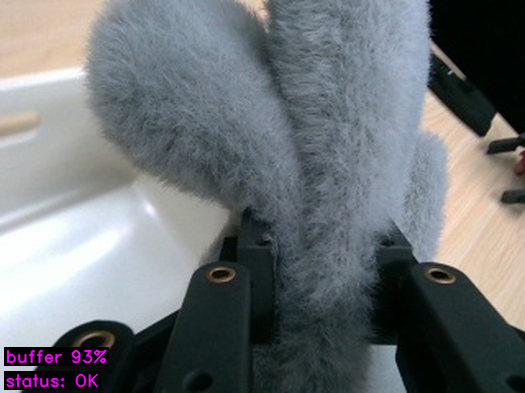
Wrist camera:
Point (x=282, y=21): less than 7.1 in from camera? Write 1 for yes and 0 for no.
1

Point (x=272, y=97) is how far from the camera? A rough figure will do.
4 in

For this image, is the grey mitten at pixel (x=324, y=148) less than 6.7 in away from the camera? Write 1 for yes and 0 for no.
1

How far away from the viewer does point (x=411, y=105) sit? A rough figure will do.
3 in

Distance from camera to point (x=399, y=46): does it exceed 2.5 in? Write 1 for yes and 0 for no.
1

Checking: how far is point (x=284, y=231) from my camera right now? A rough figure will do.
3 in

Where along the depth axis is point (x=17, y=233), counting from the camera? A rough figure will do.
9 in

